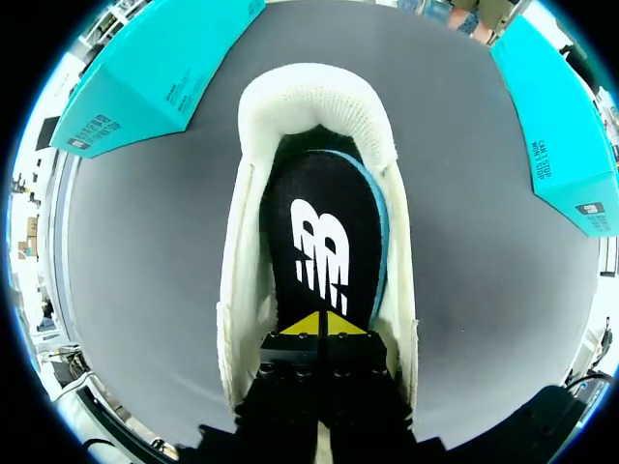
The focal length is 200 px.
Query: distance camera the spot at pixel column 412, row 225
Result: 154 millimeters
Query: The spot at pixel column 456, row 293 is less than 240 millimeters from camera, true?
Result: yes
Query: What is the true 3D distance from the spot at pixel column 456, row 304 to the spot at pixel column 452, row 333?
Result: 31 millimeters
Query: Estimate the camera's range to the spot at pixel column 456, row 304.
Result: 152 millimeters
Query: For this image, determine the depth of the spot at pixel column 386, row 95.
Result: 155 millimeters
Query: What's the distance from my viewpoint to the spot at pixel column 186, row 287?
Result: 160 millimeters
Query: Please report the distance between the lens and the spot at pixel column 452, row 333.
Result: 151 millimeters
